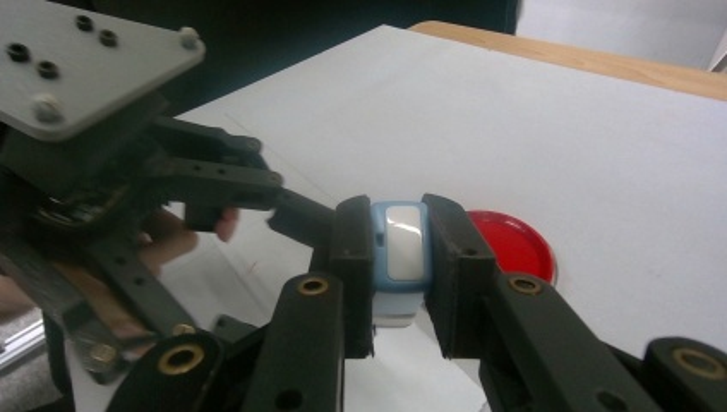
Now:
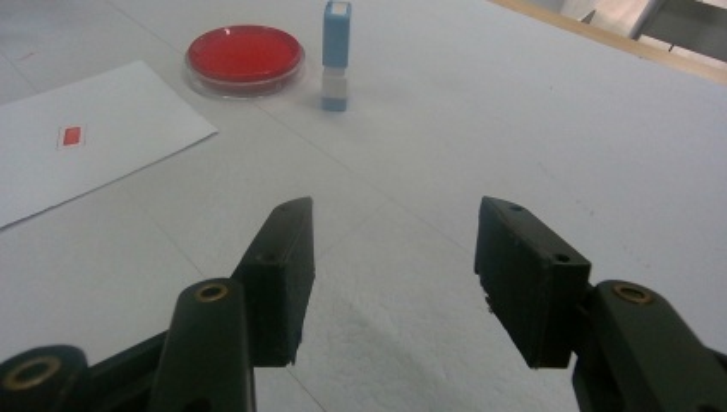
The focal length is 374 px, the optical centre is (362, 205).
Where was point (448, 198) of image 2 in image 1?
out of view
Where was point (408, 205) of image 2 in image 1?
out of view
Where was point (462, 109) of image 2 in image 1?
out of view
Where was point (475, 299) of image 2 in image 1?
out of view
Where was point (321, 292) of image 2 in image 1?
out of view
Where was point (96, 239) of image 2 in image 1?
out of view
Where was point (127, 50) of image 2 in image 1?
hidden
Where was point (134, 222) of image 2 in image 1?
out of view
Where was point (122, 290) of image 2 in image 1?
out of view
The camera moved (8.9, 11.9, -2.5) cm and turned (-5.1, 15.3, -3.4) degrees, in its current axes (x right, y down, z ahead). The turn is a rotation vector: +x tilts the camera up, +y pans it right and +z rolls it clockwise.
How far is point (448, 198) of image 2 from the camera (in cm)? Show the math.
Match in image 1: out of view, so can't triangulate
Estimated depth: about 19.8 cm
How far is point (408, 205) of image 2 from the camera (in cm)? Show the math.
Match in image 1: out of view, so can't triangulate
Estimated depth: about 19.3 cm
